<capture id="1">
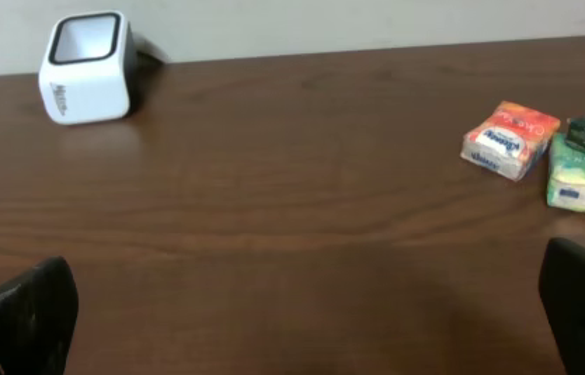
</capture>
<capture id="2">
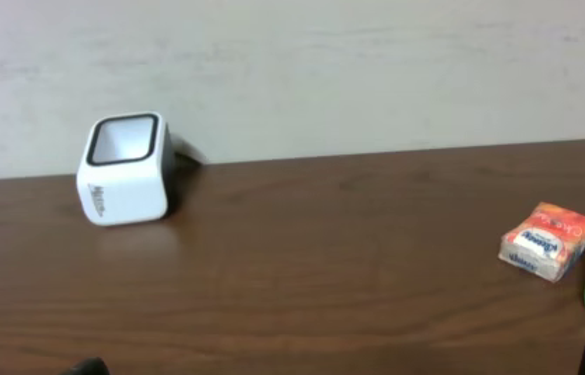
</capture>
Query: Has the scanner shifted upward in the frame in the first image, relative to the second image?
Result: yes
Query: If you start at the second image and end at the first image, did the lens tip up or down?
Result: down
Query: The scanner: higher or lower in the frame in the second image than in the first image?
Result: lower
